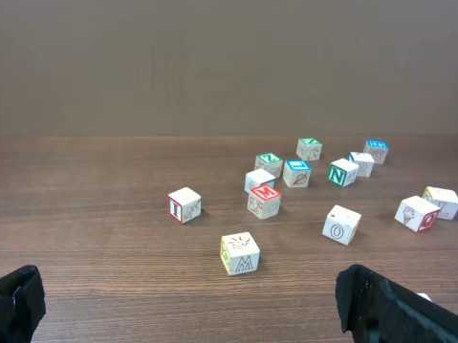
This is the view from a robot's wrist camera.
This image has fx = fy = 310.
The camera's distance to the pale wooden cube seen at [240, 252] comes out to 30.6 centimeters.
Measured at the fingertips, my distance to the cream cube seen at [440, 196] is 43.2 centimeters.
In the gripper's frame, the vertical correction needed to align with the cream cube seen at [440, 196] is 12.8 centimeters down.
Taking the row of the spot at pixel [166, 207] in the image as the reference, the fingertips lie below it.
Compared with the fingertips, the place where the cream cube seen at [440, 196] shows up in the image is higher.
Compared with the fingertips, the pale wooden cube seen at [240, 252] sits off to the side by 4.4 centimeters to the right.
